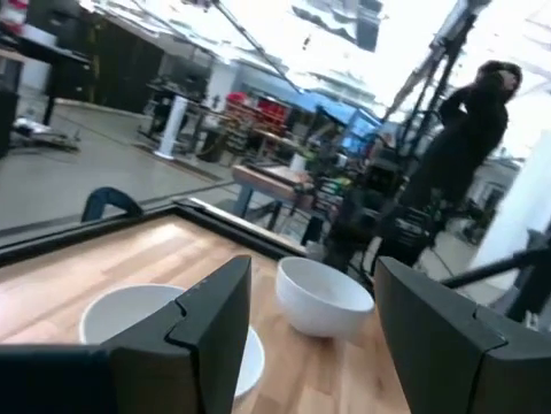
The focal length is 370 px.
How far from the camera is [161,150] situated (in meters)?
5.482

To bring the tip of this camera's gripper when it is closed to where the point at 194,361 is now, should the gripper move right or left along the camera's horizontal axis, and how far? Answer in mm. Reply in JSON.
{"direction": "left", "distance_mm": 27}

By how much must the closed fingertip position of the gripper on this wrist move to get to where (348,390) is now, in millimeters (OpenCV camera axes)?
(74, 198, 328)

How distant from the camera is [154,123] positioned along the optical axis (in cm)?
572.1

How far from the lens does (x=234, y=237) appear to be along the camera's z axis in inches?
31.22

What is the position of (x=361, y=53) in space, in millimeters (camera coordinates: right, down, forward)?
(1137, -2035, 4908)

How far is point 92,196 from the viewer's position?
66.0 cm

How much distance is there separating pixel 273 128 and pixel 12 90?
310.0 centimetres

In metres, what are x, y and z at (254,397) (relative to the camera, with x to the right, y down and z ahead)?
(-0.021, 0.191, 0.371)

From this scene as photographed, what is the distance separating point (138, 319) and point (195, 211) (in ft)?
1.686

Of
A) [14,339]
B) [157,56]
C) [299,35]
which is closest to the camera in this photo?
[14,339]

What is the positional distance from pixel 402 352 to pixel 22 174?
3627 millimetres

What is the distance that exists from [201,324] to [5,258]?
46.0 centimetres

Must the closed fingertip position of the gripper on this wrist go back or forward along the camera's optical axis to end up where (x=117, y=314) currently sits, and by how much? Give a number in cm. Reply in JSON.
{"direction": "forward", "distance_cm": 21.1}

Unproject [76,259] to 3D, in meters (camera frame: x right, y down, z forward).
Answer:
(-0.261, 0.069, 0.492)

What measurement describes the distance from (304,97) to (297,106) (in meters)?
0.160

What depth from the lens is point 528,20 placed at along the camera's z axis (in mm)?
3667

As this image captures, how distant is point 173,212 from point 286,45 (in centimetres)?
496.8

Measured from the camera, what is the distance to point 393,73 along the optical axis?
15.939 ft

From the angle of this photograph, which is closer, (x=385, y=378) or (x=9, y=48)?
(x=385, y=378)

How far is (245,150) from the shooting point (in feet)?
17.903

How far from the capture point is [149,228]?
68.6cm

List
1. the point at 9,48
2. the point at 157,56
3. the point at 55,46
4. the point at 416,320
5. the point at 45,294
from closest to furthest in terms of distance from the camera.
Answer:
the point at 416,320 → the point at 45,294 → the point at 9,48 → the point at 55,46 → the point at 157,56

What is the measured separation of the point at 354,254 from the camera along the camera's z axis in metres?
0.754

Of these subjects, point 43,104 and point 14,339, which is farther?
point 43,104

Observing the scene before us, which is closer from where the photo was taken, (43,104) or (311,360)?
(311,360)

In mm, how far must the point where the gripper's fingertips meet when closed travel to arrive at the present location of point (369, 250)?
659
